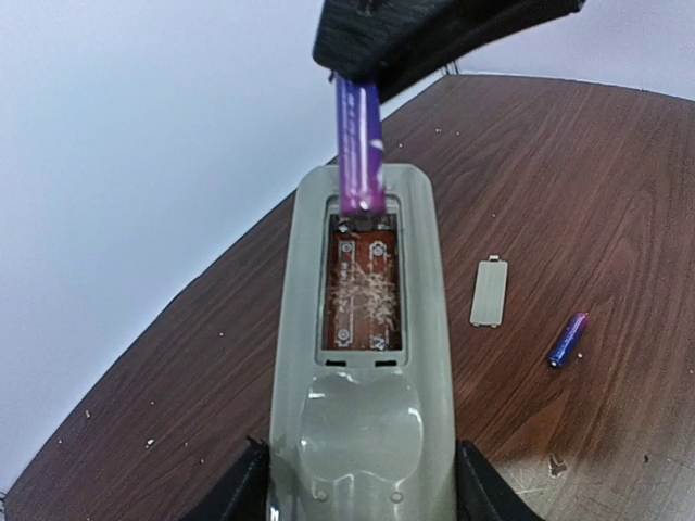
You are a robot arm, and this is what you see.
How far is the point at (x=241, y=127) from me, looking through this camera?
~46.3 cm

How far is the point at (x=471, y=416) from me, looking through this camera?
~21.3 cm

How far is the point at (x=529, y=100) from me, looking through this camera?
~45.6 cm

How far is the point at (x=513, y=101) from me, looking through this camera?
~46.9 cm

How far is the point at (x=108, y=59) from me, looking through this camera?
~31.6 cm

How far is the point at (x=318, y=132) from me, looking through this camera?
~54.2 cm

Quick one: depth of the point at (x=382, y=422)?
~8.2 cm

Between the point at (x=513, y=101) and the point at (x=529, y=100), what's the distance?
~2.5 cm

